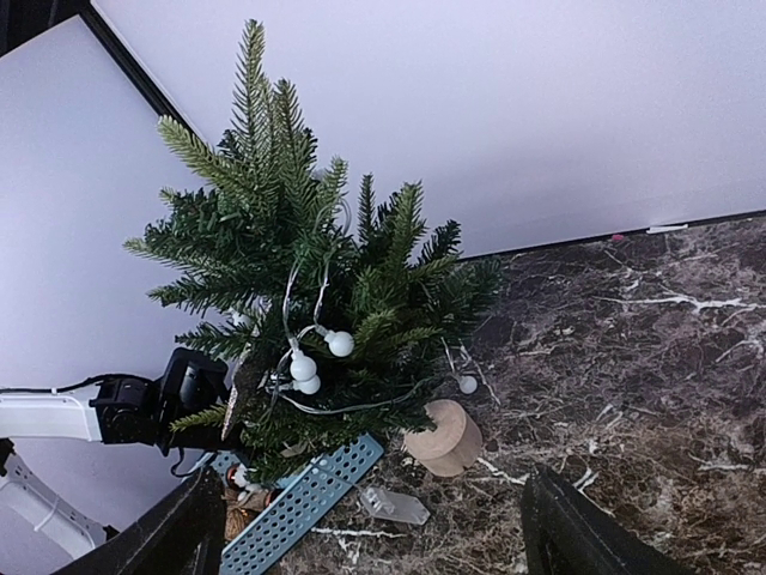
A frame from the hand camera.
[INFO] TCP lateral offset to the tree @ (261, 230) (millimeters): 70 left
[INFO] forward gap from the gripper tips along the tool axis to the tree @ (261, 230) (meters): 0.178
